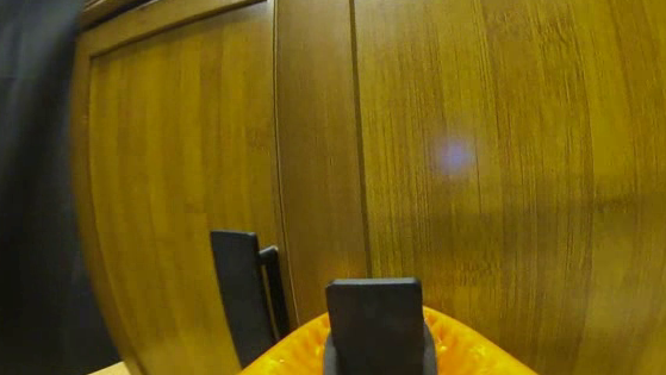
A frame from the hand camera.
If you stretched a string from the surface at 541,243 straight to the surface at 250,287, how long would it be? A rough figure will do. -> Estimated: 0.13 m.
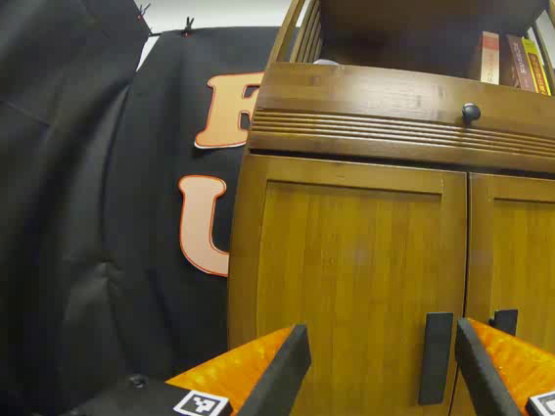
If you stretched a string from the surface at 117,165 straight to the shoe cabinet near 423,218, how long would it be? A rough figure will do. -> Estimated: 0.92 m.
